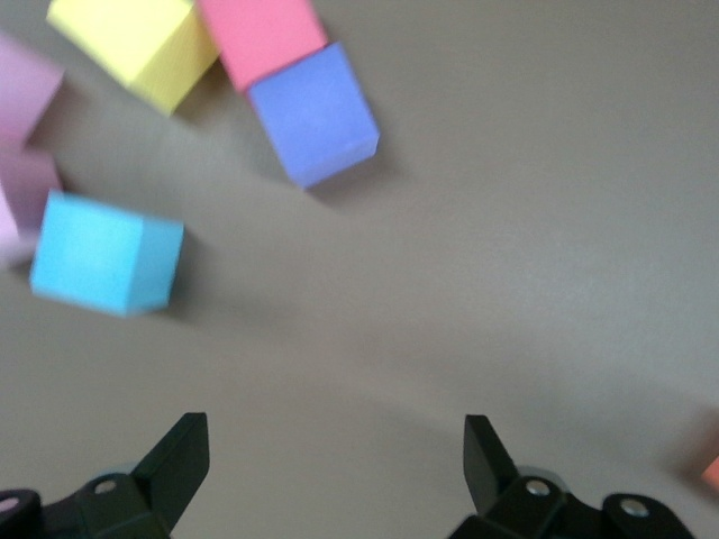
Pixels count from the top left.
Told to pick the object farther right in the photo, which should the robot choose: the purple block at [28, 174] or the blue block at [316, 115]?
The blue block

If a scanner read the photo column by column starting from the left, which would it reach first: the blue block at [316, 115] or the purple block at [28, 174]?
The purple block

Seen from the wrist camera, if a straight sideways move brings the gripper against the pink block at [263, 36], which side of the pink block at [263, 36], right or left, stays untouched?
Left

